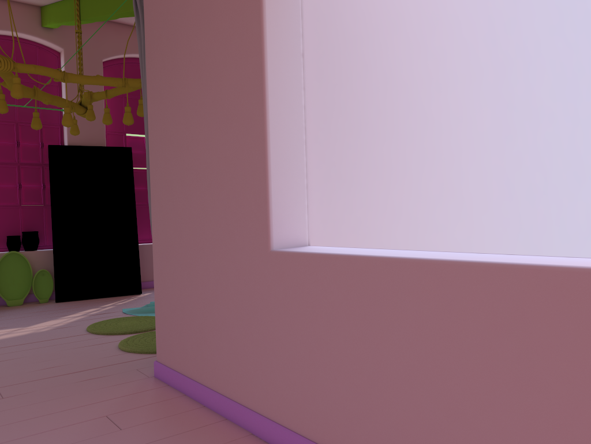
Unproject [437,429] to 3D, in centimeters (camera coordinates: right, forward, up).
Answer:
(47, 169, -66)

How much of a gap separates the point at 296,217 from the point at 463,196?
152 cm

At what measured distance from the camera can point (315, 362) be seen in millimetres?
2177

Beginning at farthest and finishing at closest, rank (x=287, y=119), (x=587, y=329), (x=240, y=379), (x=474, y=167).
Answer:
(x=474, y=167)
(x=240, y=379)
(x=287, y=119)
(x=587, y=329)

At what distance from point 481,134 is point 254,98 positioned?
191 centimetres

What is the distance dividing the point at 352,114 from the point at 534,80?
2088 millimetres

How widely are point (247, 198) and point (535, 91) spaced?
2811 millimetres

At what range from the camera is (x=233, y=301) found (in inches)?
106

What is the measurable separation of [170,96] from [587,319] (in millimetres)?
2654

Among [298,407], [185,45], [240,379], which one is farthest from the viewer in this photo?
[185,45]

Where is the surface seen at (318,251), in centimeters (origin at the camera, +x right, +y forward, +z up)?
(10, 222, -10)

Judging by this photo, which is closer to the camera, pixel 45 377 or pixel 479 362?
pixel 479 362

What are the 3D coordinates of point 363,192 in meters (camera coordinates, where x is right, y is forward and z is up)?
(0.39, 2.90, 0.20)

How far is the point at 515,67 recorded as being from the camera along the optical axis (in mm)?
3905

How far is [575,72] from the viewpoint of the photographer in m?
4.53

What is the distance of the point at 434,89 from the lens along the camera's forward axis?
130 inches

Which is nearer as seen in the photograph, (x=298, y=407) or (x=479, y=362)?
(x=479, y=362)

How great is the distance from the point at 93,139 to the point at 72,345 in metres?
4.03

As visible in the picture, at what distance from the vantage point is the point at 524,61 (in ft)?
13.1

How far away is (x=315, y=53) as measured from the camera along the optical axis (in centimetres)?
268

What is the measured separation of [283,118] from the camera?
96.8 inches

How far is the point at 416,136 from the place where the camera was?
3.18 meters

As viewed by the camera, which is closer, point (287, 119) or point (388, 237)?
point (287, 119)
